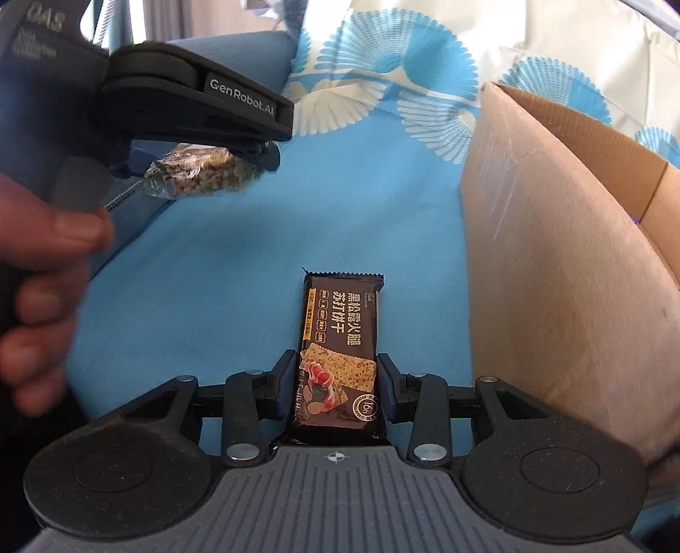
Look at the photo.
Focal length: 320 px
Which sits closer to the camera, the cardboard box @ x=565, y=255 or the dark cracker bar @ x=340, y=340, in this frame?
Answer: cardboard box
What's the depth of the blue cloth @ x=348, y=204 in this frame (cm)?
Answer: 27.9
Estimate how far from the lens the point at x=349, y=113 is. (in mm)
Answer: 412
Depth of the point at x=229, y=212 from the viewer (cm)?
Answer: 27.1
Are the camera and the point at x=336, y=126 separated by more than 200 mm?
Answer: Yes.
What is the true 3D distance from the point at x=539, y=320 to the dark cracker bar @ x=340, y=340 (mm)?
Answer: 82
